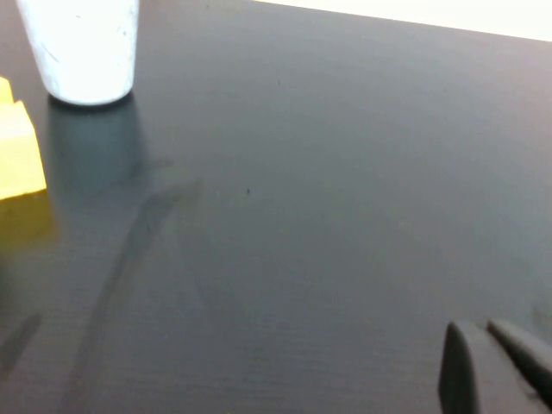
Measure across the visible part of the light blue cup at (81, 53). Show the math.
Actual size ≈ 6.5 cm
Edge pixels: (33, 53), (135, 53)
Size in pixels = 135 - 33 = 102 px
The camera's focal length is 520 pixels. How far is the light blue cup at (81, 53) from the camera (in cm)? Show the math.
Distance from the camera = focal length · actual size / size in pixels = 520 · 6.5 / 102 = 33.1 cm
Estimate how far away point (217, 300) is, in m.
0.24
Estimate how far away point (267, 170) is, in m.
0.33
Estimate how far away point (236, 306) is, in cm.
24.3
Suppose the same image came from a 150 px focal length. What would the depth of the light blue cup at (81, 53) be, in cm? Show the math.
Distance from the camera = focal length · actual size / size in pixels = 150 · 6.5 / 102 = 9.6 cm
